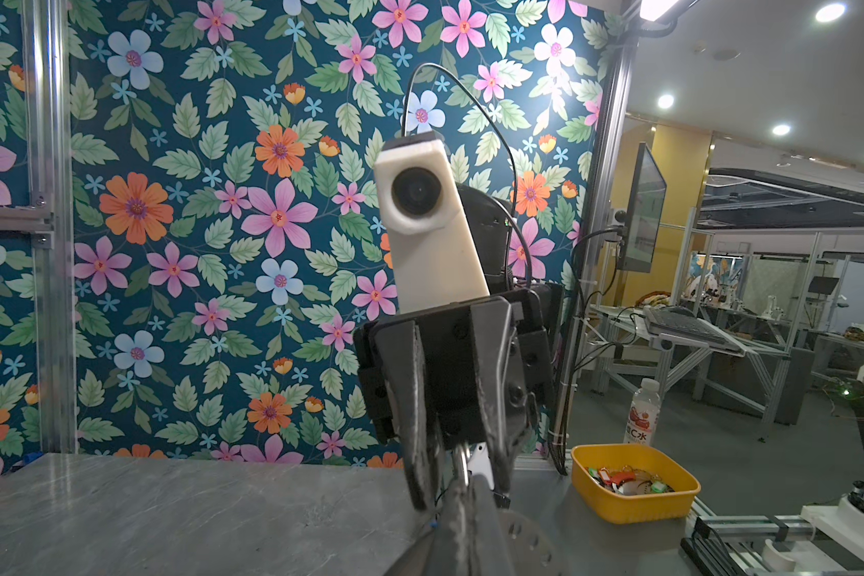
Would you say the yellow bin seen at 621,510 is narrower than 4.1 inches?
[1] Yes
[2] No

[2]

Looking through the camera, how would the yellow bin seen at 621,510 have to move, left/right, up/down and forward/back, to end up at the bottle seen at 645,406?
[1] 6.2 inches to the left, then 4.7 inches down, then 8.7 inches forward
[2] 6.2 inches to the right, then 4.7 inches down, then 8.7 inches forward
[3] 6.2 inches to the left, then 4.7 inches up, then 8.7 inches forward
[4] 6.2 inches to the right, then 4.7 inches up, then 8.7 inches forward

[4]

